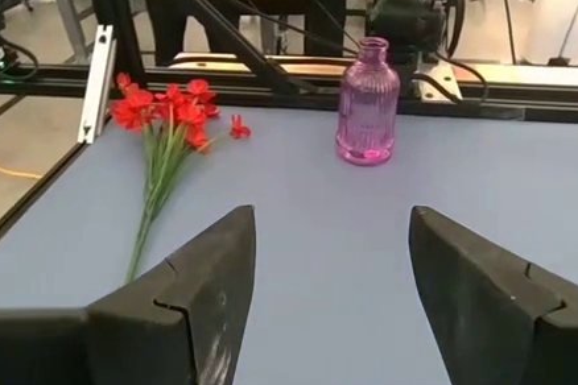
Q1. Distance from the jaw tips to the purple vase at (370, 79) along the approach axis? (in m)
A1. 0.322 m from the fingertips.

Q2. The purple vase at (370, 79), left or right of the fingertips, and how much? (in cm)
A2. 6.3 cm right, more or less.

